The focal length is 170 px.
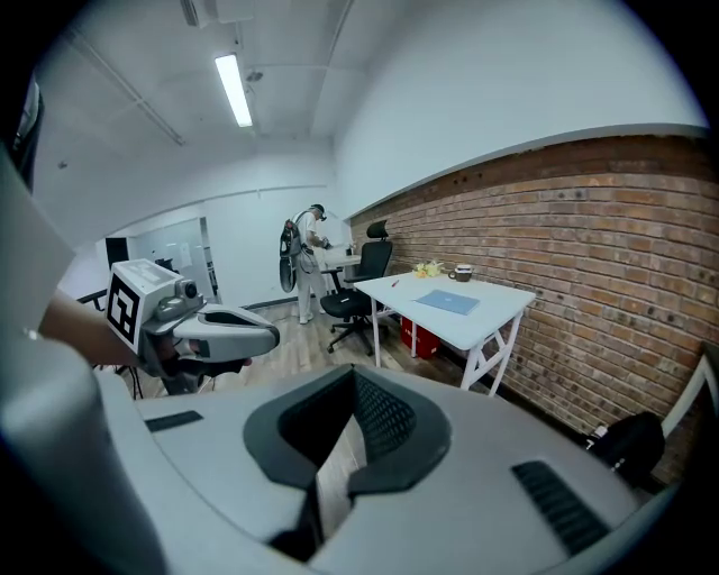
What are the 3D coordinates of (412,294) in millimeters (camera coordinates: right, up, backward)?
(262, -60, -778)

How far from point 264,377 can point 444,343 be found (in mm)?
1601

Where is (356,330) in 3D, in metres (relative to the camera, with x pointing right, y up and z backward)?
(-0.005, -0.522, -1.787)

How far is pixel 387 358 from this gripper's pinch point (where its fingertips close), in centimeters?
147.6

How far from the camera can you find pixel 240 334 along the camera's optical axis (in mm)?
140

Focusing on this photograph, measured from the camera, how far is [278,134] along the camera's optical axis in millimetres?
2404

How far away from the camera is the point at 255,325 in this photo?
166 mm

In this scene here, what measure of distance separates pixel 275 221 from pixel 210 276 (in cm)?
187.1

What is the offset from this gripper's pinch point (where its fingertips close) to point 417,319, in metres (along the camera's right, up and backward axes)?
(0.208, -0.072, -0.438)

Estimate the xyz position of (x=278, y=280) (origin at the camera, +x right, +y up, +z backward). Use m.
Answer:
(-1.458, 0.036, -2.978)

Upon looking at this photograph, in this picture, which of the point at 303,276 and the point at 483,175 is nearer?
the point at 483,175

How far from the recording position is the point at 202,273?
2.837 metres

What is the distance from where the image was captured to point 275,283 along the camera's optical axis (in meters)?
2.974

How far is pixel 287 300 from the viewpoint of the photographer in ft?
10.201

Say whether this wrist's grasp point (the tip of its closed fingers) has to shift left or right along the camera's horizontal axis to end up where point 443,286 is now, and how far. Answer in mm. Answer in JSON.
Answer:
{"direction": "right", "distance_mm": 453}

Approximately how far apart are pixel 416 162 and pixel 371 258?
99.7cm

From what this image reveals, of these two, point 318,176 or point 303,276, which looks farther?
point 318,176

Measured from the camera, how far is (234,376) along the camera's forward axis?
1.238m

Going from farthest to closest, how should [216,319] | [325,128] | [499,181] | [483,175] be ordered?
[325,128], [483,175], [499,181], [216,319]

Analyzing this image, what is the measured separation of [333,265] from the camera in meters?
2.458

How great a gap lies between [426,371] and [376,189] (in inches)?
72.48

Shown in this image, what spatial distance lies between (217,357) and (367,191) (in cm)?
218.6

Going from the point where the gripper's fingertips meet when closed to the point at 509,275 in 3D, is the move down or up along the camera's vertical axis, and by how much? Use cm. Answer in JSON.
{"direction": "up", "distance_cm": 8.9}

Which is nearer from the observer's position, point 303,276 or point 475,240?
point 475,240

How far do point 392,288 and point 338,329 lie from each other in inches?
50.65

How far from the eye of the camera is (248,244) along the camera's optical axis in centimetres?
269.0

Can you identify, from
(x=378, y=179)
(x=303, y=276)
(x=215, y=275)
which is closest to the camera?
(x=378, y=179)
